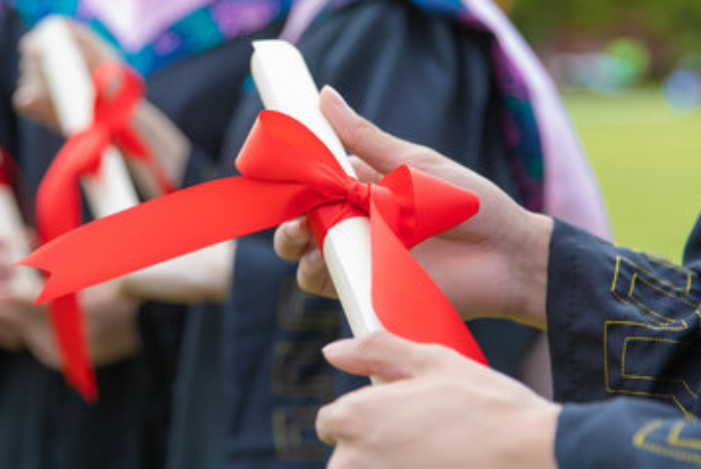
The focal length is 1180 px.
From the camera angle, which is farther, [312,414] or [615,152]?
[615,152]

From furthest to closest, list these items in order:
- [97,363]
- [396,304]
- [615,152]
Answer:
[615,152] → [97,363] → [396,304]

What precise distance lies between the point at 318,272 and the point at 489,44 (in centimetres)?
75

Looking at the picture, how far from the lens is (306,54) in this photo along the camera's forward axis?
1725 millimetres

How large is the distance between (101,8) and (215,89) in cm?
35

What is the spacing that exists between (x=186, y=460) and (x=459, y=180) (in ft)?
3.27

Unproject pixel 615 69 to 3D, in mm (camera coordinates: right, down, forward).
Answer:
(10117, -6289, 45304)

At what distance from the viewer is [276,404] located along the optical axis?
1642mm

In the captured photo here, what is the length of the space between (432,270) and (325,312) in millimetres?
516

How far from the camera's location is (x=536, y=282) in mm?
1145

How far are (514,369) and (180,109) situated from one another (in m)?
0.83

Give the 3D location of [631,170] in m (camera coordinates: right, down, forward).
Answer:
(3.24, -0.74, 13.75)

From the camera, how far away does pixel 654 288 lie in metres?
1.10

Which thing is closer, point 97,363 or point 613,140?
point 97,363

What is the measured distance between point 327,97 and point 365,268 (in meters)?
0.16

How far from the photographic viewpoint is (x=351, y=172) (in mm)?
985

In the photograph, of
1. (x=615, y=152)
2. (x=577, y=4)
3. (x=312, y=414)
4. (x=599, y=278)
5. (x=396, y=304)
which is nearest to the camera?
(x=396, y=304)

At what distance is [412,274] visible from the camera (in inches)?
35.8

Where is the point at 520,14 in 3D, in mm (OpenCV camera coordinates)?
(5924, -7636, 41034)

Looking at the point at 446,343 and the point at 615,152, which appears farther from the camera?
the point at 615,152

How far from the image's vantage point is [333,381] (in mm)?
1638

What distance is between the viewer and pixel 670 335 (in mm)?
1087

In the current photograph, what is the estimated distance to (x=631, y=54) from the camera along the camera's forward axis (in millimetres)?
47077
